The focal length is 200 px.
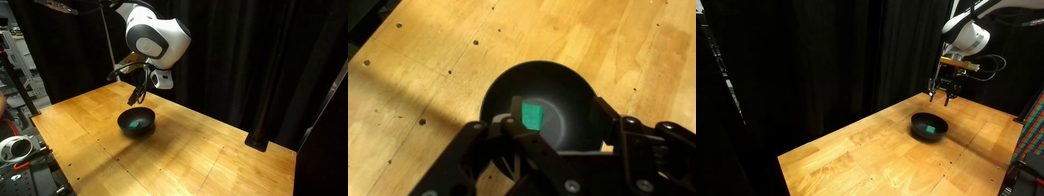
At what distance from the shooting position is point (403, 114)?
30.4 centimetres

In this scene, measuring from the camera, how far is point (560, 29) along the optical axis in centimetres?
38.2

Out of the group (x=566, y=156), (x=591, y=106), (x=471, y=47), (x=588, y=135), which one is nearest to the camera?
(x=566, y=156)

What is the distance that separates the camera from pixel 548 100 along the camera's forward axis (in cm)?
32.0

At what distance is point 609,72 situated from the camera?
367 mm

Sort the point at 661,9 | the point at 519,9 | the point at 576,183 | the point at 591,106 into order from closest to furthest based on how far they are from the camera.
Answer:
the point at 576,183 → the point at 591,106 → the point at 519,9 → the point at 661,9

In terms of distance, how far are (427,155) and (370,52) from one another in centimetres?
19.5

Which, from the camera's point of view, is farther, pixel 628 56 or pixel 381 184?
pixel 628 56

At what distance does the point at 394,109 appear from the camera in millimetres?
304

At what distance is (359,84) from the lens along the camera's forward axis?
309 millimetres

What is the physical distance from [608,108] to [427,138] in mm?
261

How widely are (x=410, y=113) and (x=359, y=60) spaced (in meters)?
0.122

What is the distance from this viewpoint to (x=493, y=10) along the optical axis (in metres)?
0.376

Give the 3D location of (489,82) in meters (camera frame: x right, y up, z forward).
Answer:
(-0.056, 0.027, 0.334)

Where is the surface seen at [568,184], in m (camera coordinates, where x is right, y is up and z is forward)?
(0.016, -0.029, 0.068)

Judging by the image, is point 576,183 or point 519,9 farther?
point 519,9

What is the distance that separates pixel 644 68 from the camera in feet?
1.242

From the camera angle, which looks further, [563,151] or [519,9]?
[519,9]

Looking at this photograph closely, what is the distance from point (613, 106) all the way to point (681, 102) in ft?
0.440

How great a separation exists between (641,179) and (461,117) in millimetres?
280

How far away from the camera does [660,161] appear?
0.117 m

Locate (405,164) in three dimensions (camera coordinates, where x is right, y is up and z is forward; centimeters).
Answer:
(-16.7, -9.3, 28.5)

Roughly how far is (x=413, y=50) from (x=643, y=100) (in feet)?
1.345
